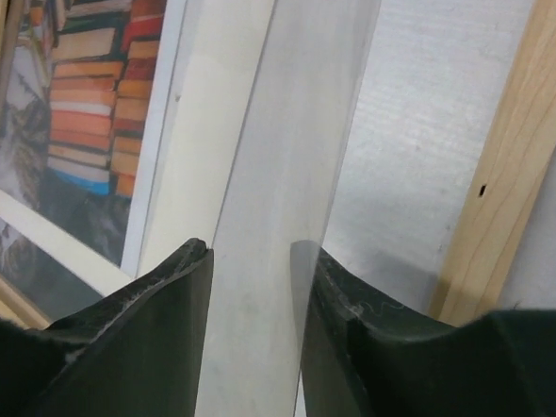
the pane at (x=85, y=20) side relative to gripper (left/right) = left
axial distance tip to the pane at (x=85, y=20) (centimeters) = 21.3
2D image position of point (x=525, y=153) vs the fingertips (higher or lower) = higher
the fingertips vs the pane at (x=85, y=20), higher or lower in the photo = lower
